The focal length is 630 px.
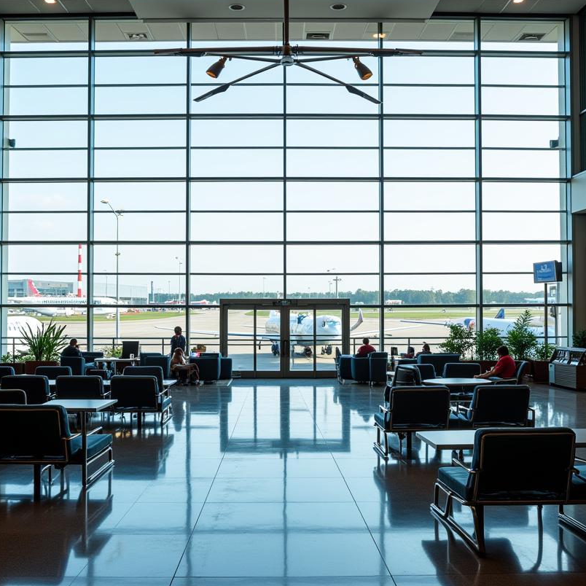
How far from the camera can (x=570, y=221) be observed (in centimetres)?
1681

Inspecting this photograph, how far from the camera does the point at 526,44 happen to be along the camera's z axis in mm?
17159

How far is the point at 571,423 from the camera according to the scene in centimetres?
997

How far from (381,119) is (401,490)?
41.4 feet

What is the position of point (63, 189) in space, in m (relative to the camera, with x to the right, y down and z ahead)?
(-6.10, -2.75, 16.61)

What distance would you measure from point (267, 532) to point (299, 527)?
0.91 ft

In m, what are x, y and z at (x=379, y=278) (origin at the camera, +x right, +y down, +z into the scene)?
(2.33, -0.39, 16.99)

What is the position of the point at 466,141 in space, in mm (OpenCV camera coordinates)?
(4679, -4112, 16935)

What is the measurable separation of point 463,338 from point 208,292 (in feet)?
22.5

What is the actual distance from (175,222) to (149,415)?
23.7 ft

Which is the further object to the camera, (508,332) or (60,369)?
(508,332)

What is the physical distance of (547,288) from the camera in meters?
16.5

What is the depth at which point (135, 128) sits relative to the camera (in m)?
16.7

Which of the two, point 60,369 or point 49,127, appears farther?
point 49,127

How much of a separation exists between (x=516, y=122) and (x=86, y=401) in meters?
14.0

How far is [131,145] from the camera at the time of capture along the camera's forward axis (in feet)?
54.6

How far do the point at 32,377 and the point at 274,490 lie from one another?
472 cm

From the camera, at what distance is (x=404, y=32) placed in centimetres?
1658

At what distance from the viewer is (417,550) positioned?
4.63 meters

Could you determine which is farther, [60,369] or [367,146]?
[367,146]

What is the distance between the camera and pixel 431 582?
4091 millimetres
